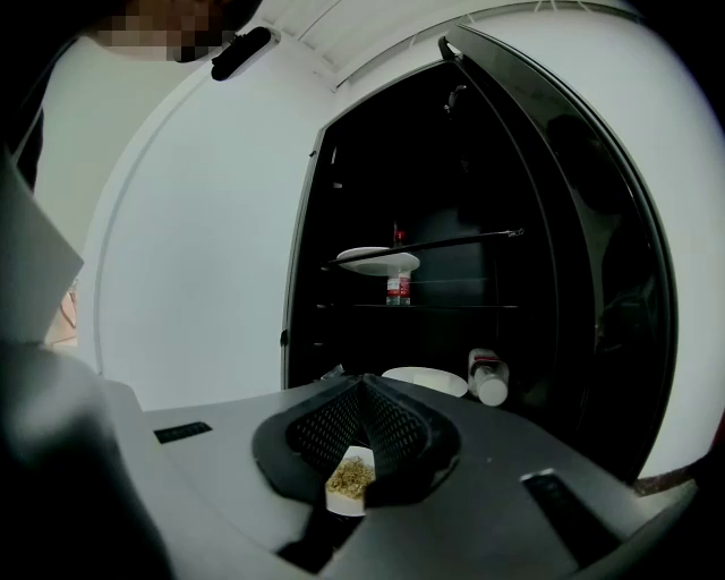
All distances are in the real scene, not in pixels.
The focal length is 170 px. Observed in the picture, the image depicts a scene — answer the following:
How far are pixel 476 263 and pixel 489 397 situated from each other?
12.04 inches

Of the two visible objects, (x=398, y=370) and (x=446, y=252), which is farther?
(x=446, y=252)

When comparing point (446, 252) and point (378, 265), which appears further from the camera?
point (446, 252)

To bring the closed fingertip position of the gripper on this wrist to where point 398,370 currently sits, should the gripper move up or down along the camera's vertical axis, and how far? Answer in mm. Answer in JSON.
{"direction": "down", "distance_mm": 111}

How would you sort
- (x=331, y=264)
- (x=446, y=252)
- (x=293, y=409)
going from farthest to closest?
(x=446, y=252), (x=331, y=264), (x=293, y=409)

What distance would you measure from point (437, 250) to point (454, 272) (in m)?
0.074

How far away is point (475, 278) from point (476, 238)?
0.887 feet

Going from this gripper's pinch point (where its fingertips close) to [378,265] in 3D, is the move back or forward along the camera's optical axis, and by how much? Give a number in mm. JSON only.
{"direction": "forward", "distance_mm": 218}

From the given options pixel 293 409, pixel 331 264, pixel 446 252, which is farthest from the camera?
pixel 446 252

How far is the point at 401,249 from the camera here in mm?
210

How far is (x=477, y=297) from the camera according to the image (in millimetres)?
360

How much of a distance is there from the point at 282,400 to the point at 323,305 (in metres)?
0.253

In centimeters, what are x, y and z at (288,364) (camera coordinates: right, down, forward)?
(-12.2, 12.1, 25.6)

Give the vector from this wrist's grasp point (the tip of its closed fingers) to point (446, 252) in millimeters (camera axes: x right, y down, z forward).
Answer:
(225, -153, 308)

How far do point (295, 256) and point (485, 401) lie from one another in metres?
0.356

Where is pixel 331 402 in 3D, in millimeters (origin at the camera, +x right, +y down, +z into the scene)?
(-15, 55, 74)

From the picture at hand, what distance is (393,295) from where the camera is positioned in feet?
1.426

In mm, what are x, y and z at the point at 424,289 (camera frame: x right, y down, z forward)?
(164, -3, 444)

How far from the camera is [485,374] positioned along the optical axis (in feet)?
0.633

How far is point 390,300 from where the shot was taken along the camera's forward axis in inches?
17.40

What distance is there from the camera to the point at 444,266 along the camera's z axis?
418 millimetres

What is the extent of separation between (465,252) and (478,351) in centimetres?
23.8

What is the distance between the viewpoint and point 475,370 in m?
0.222

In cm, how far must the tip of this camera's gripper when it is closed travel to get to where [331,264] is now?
22.2

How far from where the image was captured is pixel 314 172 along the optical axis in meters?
0.303

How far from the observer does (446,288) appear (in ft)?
1.343

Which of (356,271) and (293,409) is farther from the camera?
(356,271)
